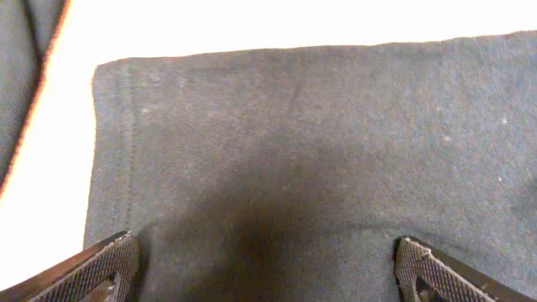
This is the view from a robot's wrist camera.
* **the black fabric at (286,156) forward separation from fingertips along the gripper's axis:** 0.035 m
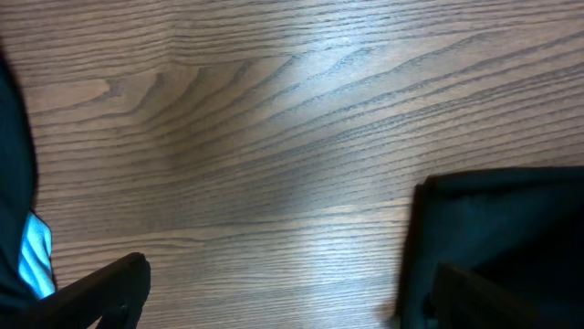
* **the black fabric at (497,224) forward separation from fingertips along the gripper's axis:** 0.126 m
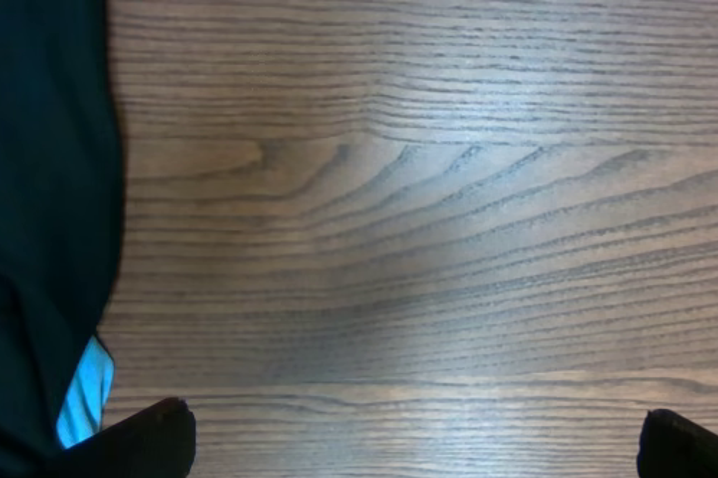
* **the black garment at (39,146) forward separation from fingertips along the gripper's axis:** 0.122 m
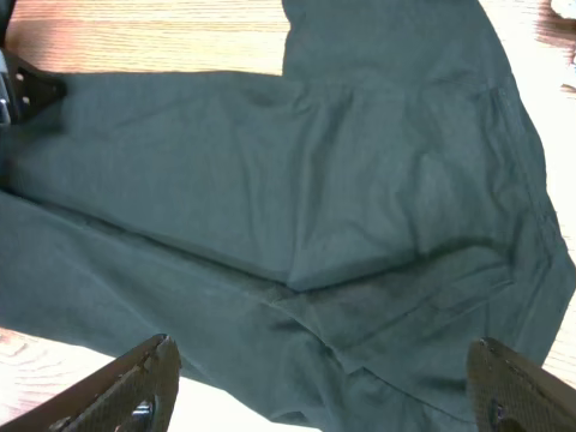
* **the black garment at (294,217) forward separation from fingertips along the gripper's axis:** 0.252 m
